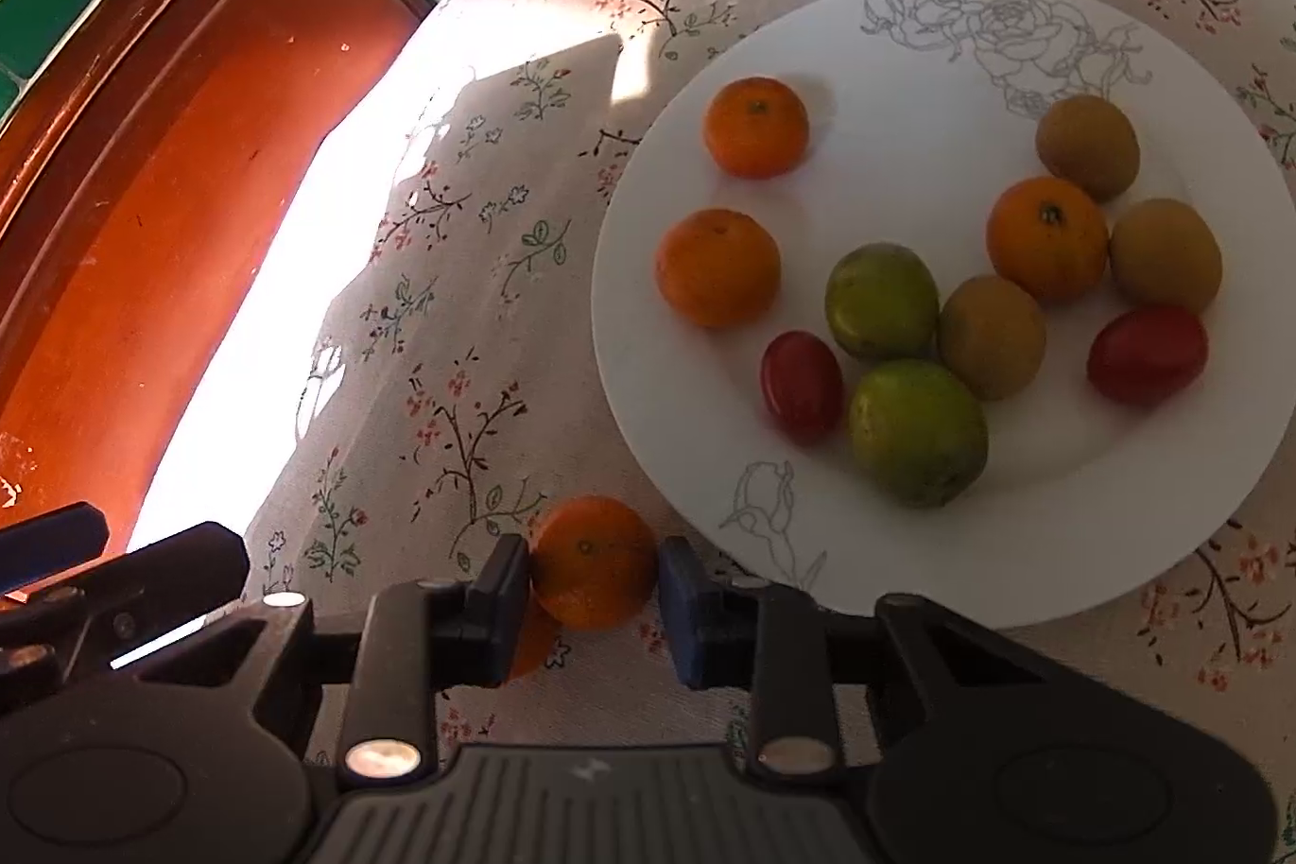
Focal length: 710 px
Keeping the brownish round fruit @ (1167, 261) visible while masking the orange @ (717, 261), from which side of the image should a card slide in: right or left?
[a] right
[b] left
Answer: b
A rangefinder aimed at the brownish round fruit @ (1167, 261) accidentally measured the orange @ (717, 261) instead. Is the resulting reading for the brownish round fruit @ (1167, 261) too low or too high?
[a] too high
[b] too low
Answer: a
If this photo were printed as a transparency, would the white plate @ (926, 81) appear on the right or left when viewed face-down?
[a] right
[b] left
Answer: b
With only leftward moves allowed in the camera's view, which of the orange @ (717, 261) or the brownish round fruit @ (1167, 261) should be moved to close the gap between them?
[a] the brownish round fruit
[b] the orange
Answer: a
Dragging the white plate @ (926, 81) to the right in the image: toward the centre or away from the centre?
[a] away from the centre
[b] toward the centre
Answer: a
